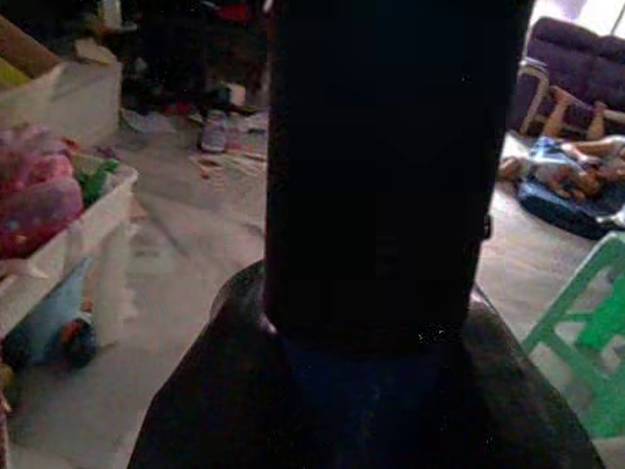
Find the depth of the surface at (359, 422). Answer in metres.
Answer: 0.067 metres
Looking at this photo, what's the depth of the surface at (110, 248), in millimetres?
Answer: 1050 millimetres
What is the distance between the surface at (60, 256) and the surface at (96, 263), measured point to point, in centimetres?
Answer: 27.6 centimetres
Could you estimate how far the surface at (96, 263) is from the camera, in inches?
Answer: 42.1 inches
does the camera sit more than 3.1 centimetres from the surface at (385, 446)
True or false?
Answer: true
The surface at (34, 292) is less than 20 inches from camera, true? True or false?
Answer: false
